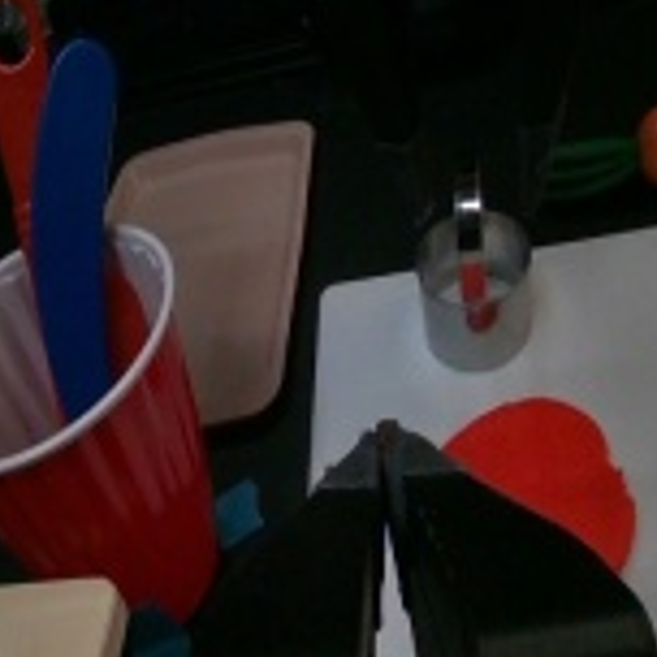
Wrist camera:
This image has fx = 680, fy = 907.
Operator: What's the length of the vector from the spot at (183, 239) to the pink tray located at (226, 248)? Answer in a sentence.
Robot: From the spot at (183, 239) to the pink tray located at (226, 248) it is 37 millimetres.
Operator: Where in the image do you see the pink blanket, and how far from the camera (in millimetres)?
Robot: This photo doesn't show any pink blanket.
Operator: Locate a blue knife and estimate the distance from the camera (millimetres).
Robot: (75, 205), 263 millimetres
